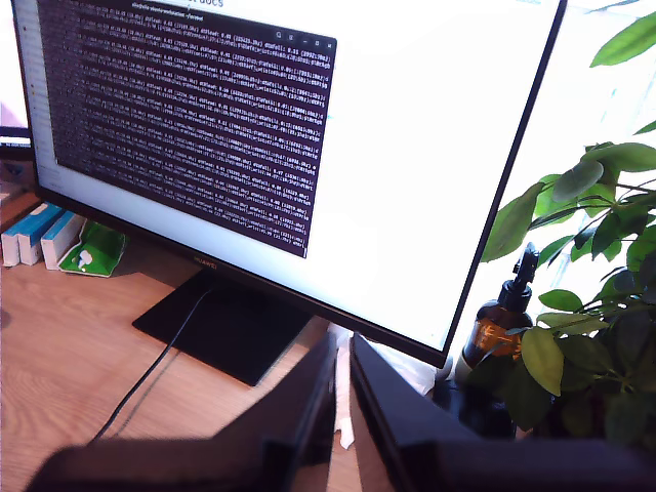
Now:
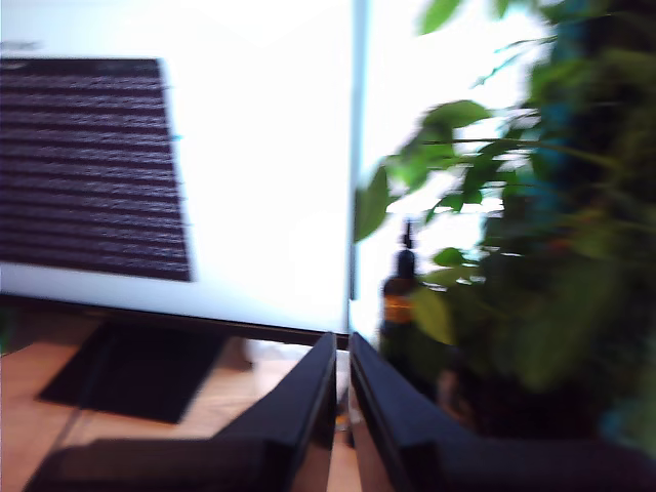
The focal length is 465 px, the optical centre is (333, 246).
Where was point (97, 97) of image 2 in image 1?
[265, 63]
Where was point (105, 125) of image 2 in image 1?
[263, 90]
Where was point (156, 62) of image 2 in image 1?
[332, 41]
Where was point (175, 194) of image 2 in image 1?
[311, 171]
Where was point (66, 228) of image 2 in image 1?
[200, 178]
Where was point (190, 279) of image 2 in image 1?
[300, 254]
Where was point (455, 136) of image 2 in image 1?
[619, 180]
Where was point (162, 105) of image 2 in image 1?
[326, 84]
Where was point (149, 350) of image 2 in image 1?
[237, 307]
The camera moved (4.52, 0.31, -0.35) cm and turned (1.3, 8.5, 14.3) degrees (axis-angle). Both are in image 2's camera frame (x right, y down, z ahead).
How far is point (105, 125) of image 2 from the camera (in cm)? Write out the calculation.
In image 1: (263, 90)
Lens distortion: small
Without the rotation = (263, 90) rotated by (-1.3, -8.5, -14.3) degrees = (155, 127)
Parallax in x = 155 − 105 = 50 px
Pixels from centre = 155 − 333 = -178 px
Depth = (focal length × move right − pixels from centre × move ahead) ÷ parallax = (465 × 4.52 − (-178) × (-0.35)) ÷ 50 = (2101.8 − 62.3) ÷ 50 = 2039.5 ÷ 50 = 40.8 cm
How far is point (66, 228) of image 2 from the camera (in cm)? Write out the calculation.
In image 1: (200, 178)
Lens distortion: small
Without the rotation = (200, 178) rotated by (-1.3, -8.5, -14.3) degrees = (110, 231)
Parallax in x = 110 − 66 = 44 px
Pixels from centre = 110 − 333 = -223 px
Depth = (focal length × move right − pixels from centre × move ahead) ÷ parallax = (465 × 4.52 − (-223) × (-0.35)) ÷ 44 = (2101.8 − 78.05) ÷ 44 = 2023.75 ÷ 44 = 46.0 cm
